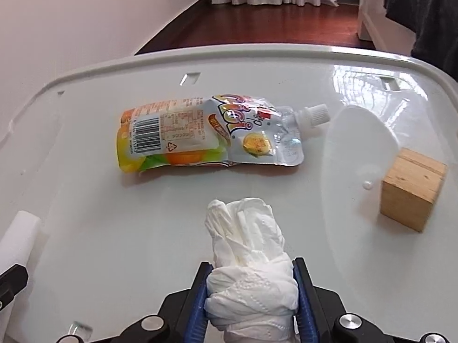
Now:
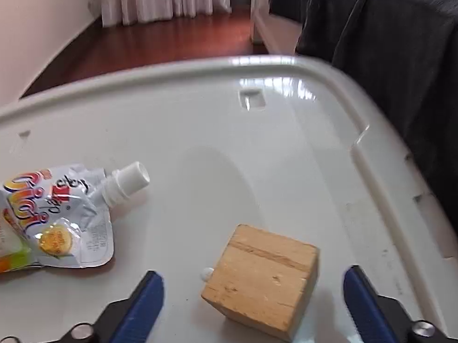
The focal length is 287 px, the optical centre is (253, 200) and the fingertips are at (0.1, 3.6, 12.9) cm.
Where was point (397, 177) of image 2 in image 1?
out of view
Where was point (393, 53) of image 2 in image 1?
out of view
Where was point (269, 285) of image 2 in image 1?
[422, 179]
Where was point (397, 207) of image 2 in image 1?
out of view
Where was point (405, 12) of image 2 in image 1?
out of view
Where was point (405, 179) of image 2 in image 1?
out of view
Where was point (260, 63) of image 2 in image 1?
[391, 58]
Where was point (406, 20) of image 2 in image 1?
out of view
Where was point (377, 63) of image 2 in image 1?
out of view
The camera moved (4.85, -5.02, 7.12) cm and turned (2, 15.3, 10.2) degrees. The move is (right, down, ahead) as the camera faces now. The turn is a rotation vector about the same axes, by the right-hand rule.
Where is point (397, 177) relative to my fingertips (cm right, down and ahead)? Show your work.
Match in image 1: out of view, so can't triangulate
Estimated depth ≈ 17.0 cm
Right of the camera ≈ 9.4 cm
Down from the camera ≈ -1.5 cm
Offset = (right, down, depth) - fingertips = (9.4, -1.5, 17.0) - (0.1, 3.6, 12.9) = (9.3, -5.1, 4.1) cm
Would the fingertips close on that exact spot? no
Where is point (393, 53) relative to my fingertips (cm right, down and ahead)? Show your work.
Match in image 1: out of view, so can't triangulate
Estimated depth ≈ 19.6 cm
Right of the camera ≈ 11.7 cm
Down from the camera ≈ -12.3 cm
Offset = (right, down, depth) - fingertips = (11.7, -12.3, 19.6) - (0.1, 3.6, 12.9) = (11.6, -15.9, 6.7) cm
Would the fingertips close on that exact spot? no
